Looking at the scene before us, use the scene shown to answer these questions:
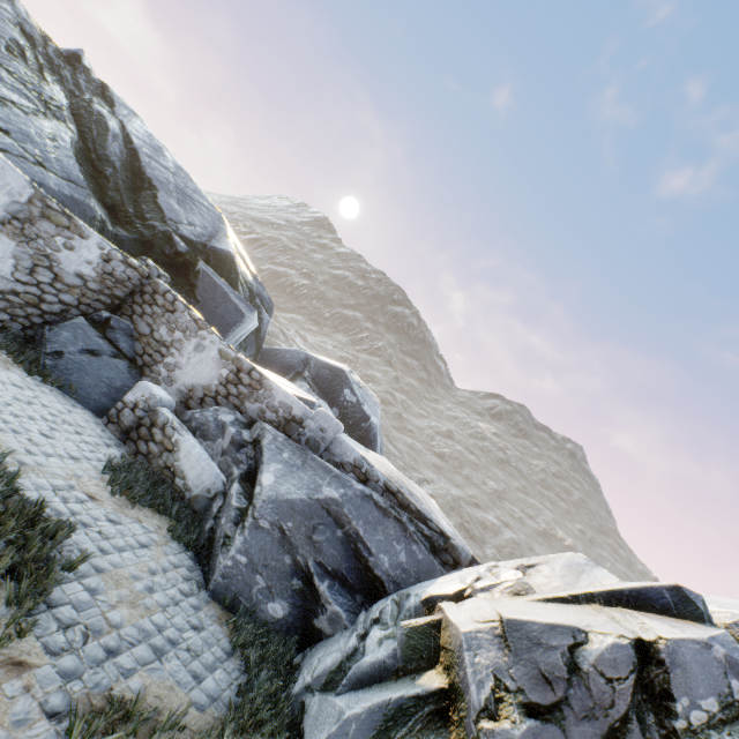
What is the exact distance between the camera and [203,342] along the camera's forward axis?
9.13 m

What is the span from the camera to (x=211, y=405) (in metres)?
8.70

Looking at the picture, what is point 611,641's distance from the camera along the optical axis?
385 cm

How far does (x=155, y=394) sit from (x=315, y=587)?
5.18m

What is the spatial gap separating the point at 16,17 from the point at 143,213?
24.8 feet

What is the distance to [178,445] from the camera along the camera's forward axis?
25.1ft

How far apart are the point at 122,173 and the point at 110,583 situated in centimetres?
1318

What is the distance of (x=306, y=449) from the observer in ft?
25.1

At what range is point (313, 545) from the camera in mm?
6422

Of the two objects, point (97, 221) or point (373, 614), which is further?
point (97, 221)

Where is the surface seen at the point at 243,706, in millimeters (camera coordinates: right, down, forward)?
(-1442, 3839, 4215)

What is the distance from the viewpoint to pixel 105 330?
354 inches

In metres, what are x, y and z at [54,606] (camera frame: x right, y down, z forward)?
(-3.21, 2.42, 3.76)

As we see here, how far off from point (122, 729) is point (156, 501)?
12.2 ft

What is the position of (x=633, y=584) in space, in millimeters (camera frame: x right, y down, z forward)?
(3562, 2907, 4988)

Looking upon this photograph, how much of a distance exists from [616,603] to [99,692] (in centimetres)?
585

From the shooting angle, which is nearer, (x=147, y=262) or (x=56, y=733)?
(x=56, y=733)

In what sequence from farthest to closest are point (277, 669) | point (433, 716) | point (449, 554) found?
point (449, 554) > point (277, 669) > point (433, 716)

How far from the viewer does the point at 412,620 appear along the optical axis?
16.8 ft

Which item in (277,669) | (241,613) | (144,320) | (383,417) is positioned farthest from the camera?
(383,417)

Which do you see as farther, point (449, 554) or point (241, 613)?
point (449, 554)

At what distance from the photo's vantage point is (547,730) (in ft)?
11.2

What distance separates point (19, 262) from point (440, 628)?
995 cm
